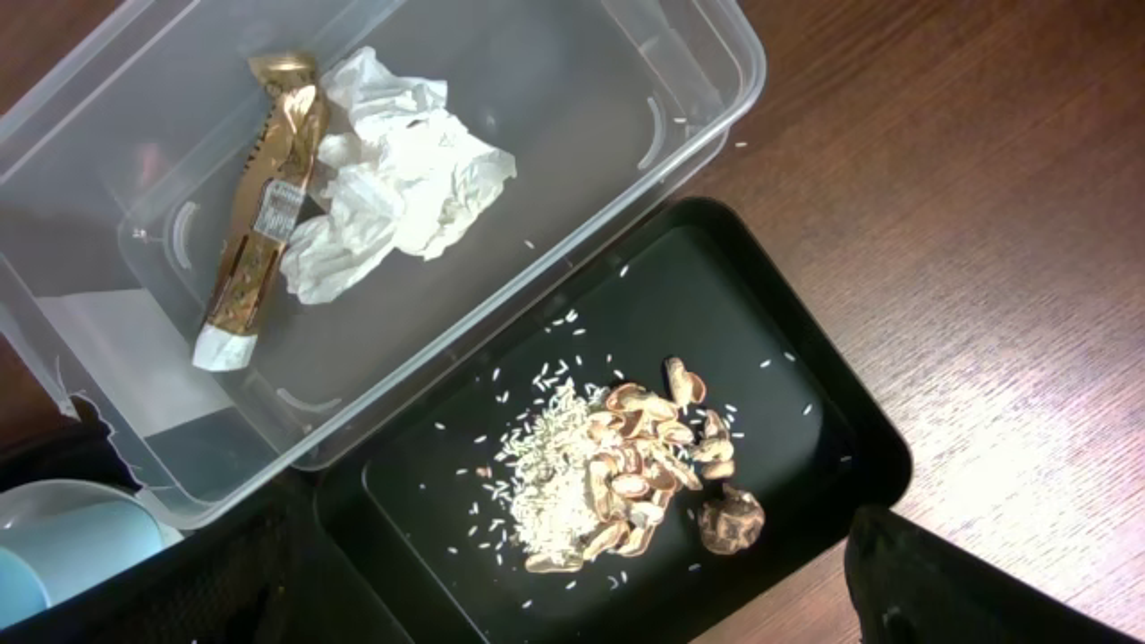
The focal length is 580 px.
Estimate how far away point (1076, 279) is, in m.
0.304
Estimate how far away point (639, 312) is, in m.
0.324
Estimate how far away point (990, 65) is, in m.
0.300
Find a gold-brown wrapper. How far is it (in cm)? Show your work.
Position in the image: (279, 161)
Endpoints: (237, 367), (296, 52)
Size in pixels = √((296 - 237)² + (367 - 52)²) = 320 px
True size ≈ 16.9 cm
Distance = focal length × true size / size in pixels = 580 × 16.9 / 320 = 30.6 cm
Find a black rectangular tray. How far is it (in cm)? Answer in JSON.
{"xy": [682, 294], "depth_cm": 32.2}
